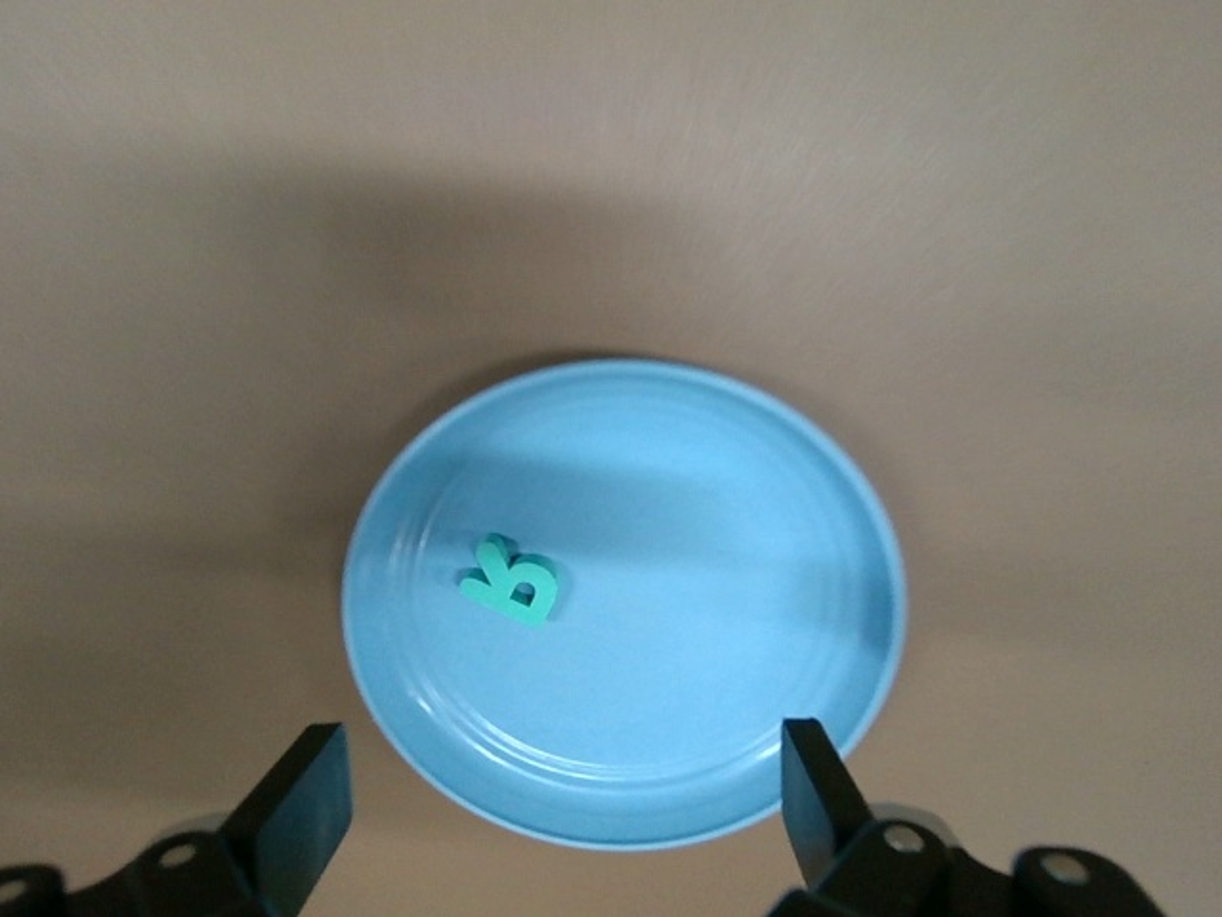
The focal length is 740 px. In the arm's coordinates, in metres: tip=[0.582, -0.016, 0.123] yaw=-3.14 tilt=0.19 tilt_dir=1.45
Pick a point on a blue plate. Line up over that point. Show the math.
Blue plate: at (764, 572)
Where the gripper would land: (589, 533)
Error right in the picture ≈ 0.064 m
Error up in the picture ≈ -0.016 m
Picture right, in the arm's axes = (cos(yaw), sin(yaw)) = (cos(-3.14), sin(-3.14)) = (-1.000, -0.002)
Picture up, in the arm's axes = (-sin(yaw), cos(yaw)) = (0.002, -1.000)
Move = error right × picture right + error up × picture up = 0.064 × (-1.000, -0.002) + (-0.016) × (0.002, -1.000) = (-0.064, 0.016) m
New position = tip + move = (0.582, -0.016) + (-0.064, 0.016) = (0.518, 0.000) m
Distance to move = √((-0.064)² + 0.016²) = 0.066 m
Lined up before moving (within 0.02 m)? 0.066 ≥ 0.02, so no
